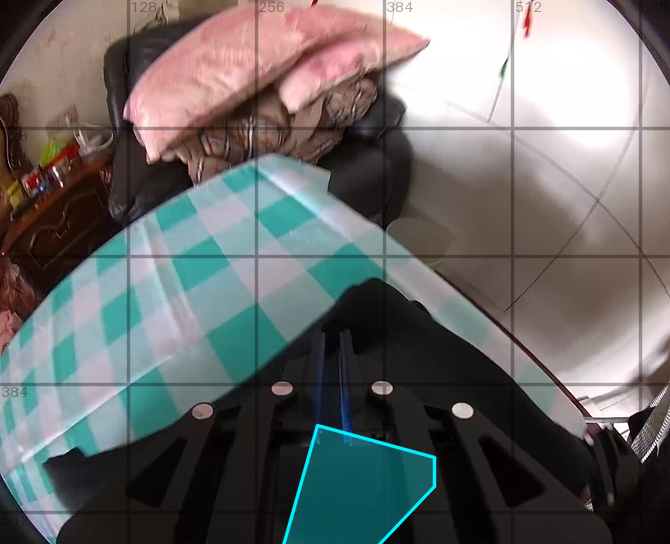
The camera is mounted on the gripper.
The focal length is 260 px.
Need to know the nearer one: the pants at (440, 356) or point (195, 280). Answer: pants at (440, 356)
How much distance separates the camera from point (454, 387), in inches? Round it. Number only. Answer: 6
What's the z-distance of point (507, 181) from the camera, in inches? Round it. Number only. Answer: 24
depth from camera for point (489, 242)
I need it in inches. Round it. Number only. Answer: 31
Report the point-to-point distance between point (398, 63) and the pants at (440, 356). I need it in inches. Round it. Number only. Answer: 36
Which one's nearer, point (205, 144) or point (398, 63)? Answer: point (205, 144)
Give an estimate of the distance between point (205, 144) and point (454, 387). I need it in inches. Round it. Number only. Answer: 21
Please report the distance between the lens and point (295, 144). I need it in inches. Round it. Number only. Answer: 22
